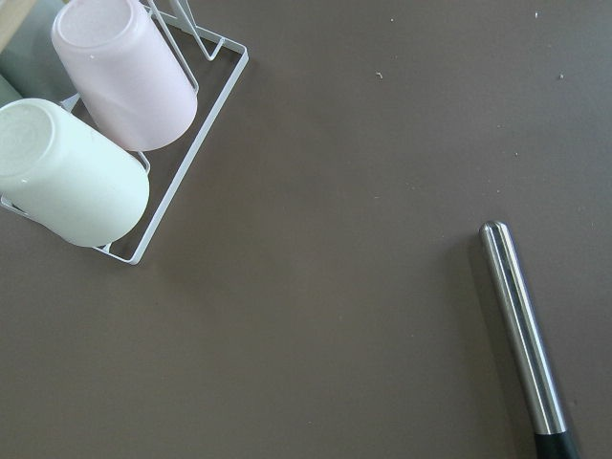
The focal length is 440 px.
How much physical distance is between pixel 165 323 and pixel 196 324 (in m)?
0.026

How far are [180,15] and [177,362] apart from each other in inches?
11.67

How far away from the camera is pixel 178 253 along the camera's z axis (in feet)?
1.278

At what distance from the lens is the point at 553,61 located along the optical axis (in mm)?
434

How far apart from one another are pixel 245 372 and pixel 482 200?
0.256 meters

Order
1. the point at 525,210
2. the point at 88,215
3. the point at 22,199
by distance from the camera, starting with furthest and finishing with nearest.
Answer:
1. the point at 525,210
2. the point at 88,215
3. the point at 22,199

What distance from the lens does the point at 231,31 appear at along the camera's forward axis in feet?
1.448

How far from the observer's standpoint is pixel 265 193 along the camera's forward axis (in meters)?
0.403

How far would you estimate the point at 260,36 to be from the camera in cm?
44.0

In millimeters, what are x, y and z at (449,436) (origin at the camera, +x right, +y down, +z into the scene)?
(115, 164, 355)

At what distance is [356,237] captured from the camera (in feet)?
1.289

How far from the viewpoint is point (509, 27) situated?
443 millimetres

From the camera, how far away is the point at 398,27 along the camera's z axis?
1.451 feet

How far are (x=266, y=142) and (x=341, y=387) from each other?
0.745 feet

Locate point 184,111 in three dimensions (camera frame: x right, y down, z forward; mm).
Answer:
(-85, -84, 309)

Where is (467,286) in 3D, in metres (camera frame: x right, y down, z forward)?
(0.138, 0.047, 0.383)

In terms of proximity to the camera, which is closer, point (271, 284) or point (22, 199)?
point (22, 199)

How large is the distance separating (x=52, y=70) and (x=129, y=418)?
0.269 metres

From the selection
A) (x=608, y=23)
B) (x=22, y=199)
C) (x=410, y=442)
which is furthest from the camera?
(x=608, y=23)

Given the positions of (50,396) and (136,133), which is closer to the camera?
(136,133)

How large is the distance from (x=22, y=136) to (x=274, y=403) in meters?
0.260

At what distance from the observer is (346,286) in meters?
0.383

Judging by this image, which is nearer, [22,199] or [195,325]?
[22,199]
